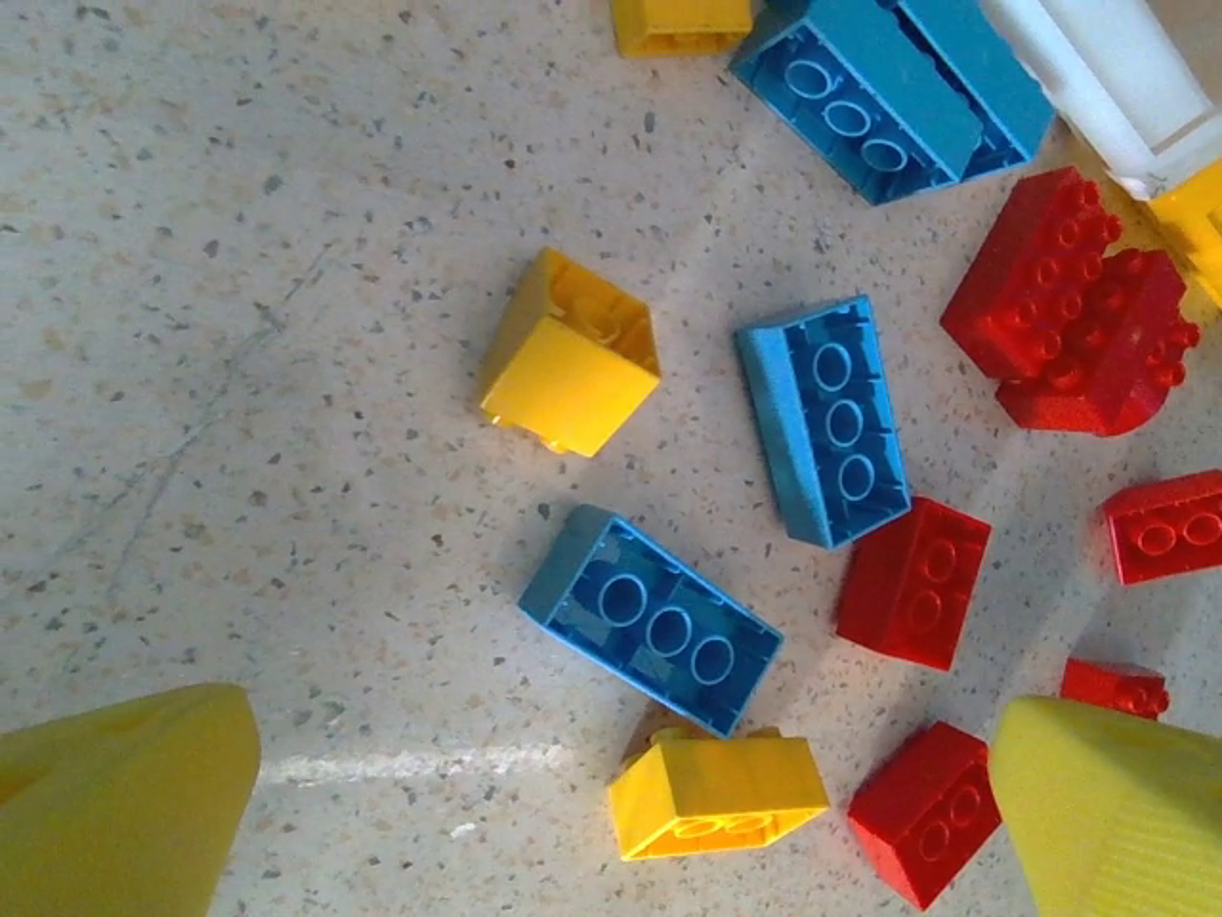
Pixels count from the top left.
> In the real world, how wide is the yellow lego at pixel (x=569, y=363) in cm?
3.8cm
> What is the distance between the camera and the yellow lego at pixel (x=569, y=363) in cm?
16.2cm
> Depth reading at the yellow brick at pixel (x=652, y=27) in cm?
17.6cm
